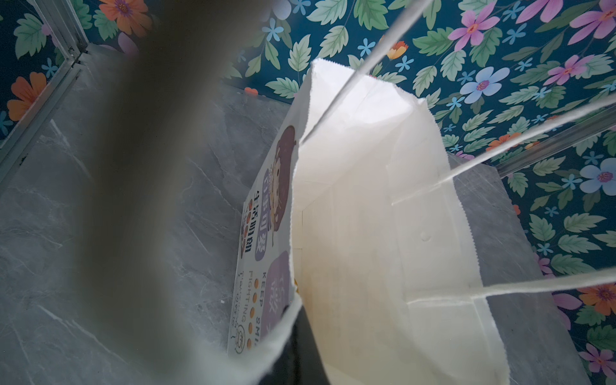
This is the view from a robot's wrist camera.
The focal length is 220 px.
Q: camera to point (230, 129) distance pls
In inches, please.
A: Its depth is about 17.3 in.
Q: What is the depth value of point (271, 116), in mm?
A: Roughly 488 mm from the viewpoint.
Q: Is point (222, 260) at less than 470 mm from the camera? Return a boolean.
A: true
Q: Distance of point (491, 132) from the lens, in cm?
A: Somewhere near 60.9 cm.
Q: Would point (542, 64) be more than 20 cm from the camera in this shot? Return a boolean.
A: true
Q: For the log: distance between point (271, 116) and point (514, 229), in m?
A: Approximately 0.735 m.
